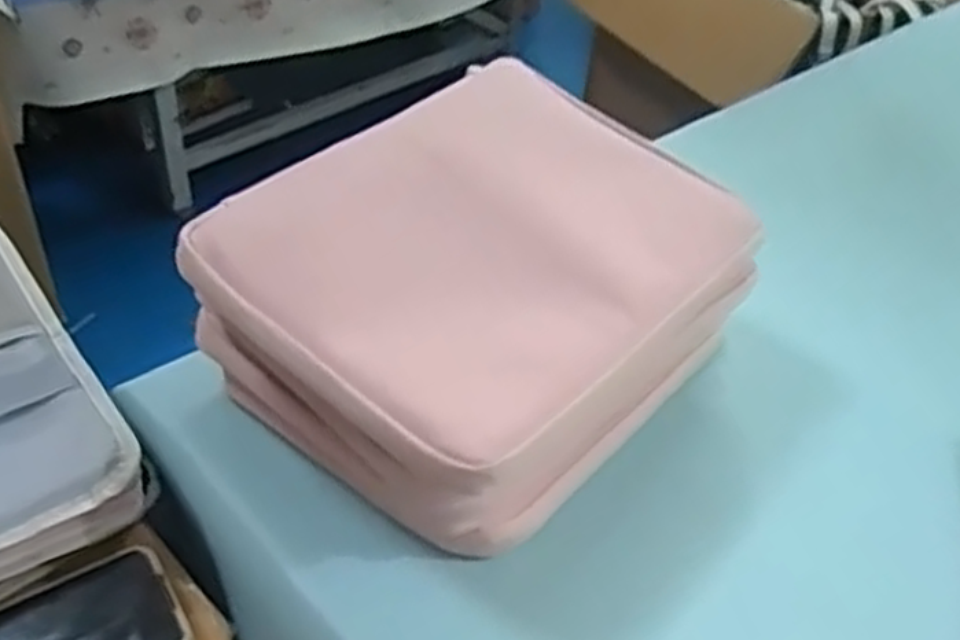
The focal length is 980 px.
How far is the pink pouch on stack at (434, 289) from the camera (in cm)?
54.3
